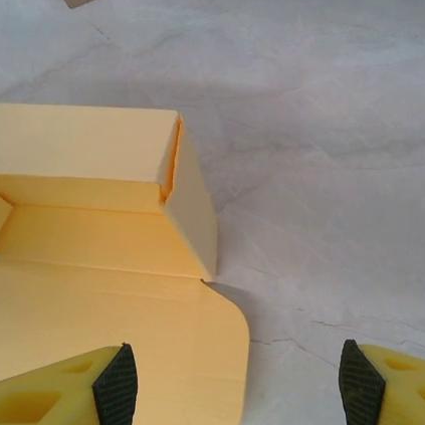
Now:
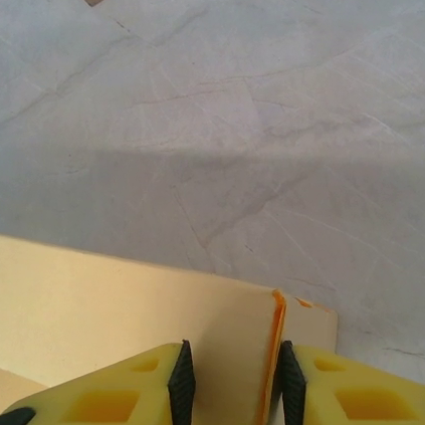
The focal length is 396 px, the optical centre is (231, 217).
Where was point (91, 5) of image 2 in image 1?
[71, 7]
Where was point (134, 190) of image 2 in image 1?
hidden
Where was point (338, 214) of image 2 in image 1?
[283, 218]
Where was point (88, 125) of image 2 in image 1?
hidden
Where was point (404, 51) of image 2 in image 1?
[341, 95]
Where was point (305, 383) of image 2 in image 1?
on the gripper
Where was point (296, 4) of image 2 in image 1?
[260, 42]
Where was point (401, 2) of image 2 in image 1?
[341, 56]
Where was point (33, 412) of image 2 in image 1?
on the gripper
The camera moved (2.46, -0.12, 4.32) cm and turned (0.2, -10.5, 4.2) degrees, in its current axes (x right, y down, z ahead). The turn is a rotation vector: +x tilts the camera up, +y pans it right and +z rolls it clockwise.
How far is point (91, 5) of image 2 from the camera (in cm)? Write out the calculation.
Same point in image 1: (71, 7)
Lens distortion: small
Without the rotation = (71, 7) rotated by (-0.2, 10.5, -4.2) degrees = (137, 30)
Shift in x = 137 - 91 = 46 px
Pixels from centre = 137 - 231 = -94 px
Depth = (focal length × move right - pixels from centre × move ahead) / shift = (396 × 2.46 - (-94) × 4.32) / 46 = (974.16 - (-406.08)) / 46 = 1380.24 / 46 = 30.0 cm
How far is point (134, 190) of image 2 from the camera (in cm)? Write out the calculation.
Same point in image 1: hidden, so can't triangulate
Depth ≈ 24.0 cm
